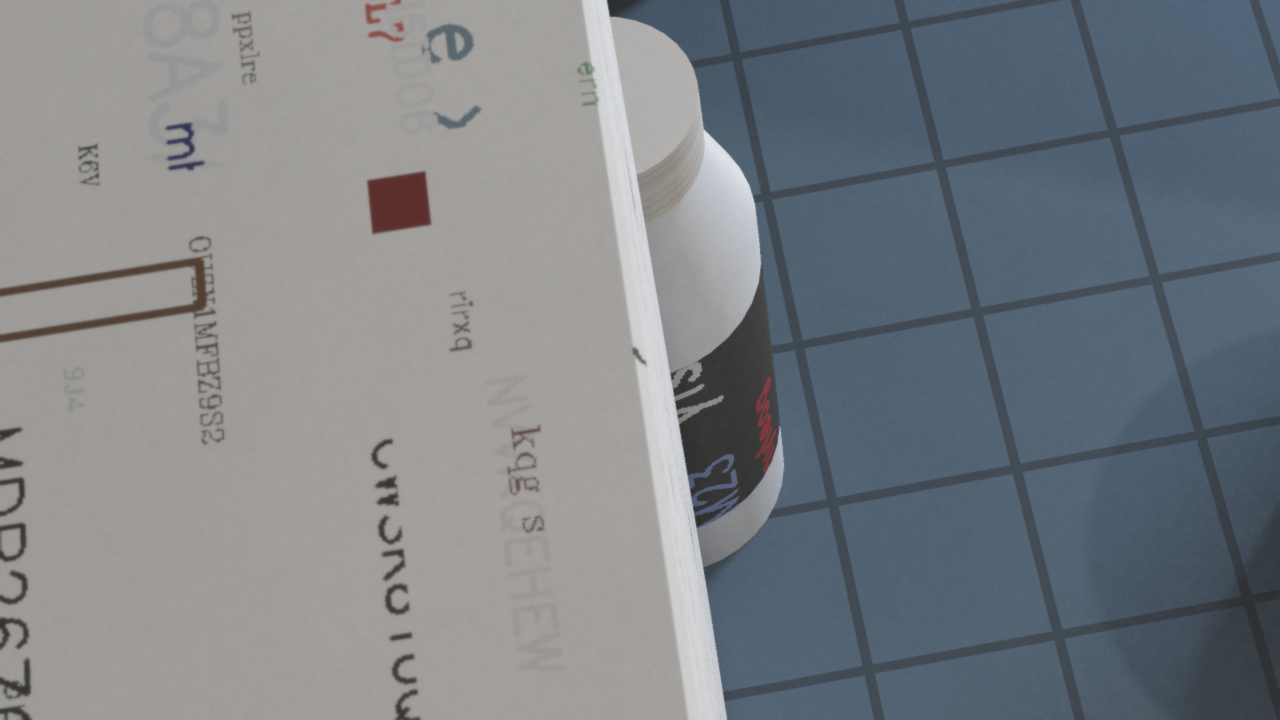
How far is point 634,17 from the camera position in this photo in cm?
61.3

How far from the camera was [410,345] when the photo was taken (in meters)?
0.242

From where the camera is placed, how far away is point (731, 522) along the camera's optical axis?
21.36 inches

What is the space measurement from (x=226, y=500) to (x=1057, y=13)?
0.391 meters

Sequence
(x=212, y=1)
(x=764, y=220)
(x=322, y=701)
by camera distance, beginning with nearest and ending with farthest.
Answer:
(x=322, y=701), (x=212, y=1), (x=764, y=220)

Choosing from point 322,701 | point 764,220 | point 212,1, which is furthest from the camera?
point 764,220

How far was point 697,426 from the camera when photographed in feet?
1.671

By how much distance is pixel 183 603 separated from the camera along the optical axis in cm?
23.2

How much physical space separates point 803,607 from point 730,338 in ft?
0.227

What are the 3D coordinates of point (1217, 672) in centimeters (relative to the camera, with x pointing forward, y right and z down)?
(53.2, 9.7, 5.3)

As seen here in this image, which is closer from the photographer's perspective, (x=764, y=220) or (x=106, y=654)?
(x=106, y=654)

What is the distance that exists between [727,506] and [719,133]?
3.57 inches

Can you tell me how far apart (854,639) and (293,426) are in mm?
312

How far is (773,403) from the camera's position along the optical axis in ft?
1.750

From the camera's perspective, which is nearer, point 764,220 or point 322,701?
point 322,701

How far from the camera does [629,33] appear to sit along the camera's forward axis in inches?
18.47

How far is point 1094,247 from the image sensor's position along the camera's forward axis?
57.6 centimetres

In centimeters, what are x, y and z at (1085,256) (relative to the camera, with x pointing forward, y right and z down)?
(57.6, 8.1, -1.9)

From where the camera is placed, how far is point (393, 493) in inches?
9.26

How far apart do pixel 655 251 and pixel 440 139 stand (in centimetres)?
22.3

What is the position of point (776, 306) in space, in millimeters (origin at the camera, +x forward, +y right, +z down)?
(576, 25, -10)

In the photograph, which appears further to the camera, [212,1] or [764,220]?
[764,220]

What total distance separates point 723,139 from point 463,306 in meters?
0.356
